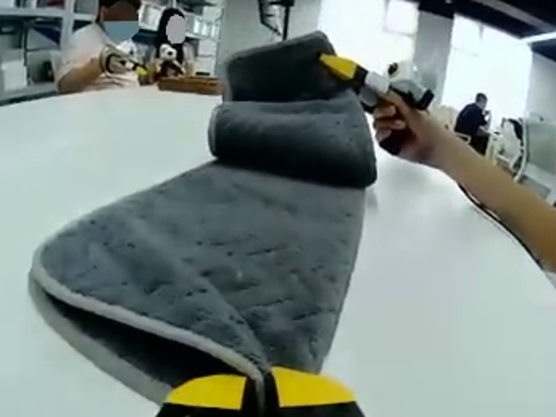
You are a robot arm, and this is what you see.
the seated person at (112,36) depth estimate = 134.9 centimetres
farther object (the spot at pixel (450,111) | the grey towel at (216,253)) = The spot at pixel (450,111)
the spot at pixel (248,216) vs the spot at pixel (184,264) nearer camera = The spot at pixel (184,264)
camera range to the spot at pixel (308,21) = 544.3 centimetres
3D distance between the spot at pixel (529,174) and the spot at pixel (184,264) = 268.4 centimetres
far object the spot at pixel (529,174) vs the spot at pixel (57,361) = The spot at pixel (529,174)
lens-to-spot at pixel (39,330) distance = 12.2 centimetres
dist the seated person at (112,36) to the spot at pixel (39,330) = 166.3 centimetres
